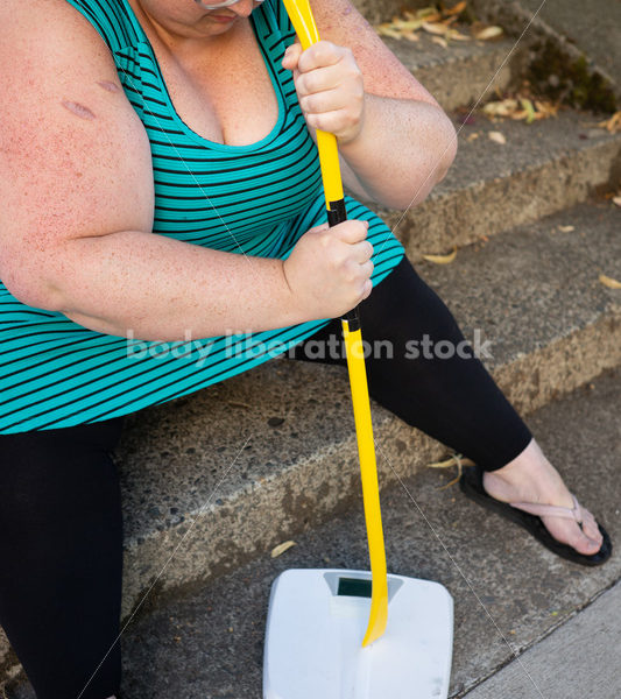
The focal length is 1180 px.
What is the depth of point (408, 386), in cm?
160.5
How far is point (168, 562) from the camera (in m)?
1.534
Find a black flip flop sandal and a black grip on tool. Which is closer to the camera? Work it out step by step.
Black flip flop sandal: pixel (533, 520), depth ≈ 166.6 cm
Black grip on tool: pixel (333, 220), depth ≈ 126.5 cm
Compare the depths: 126.5 < 166.6
Answer: black grip on tool
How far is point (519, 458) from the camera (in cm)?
164.8
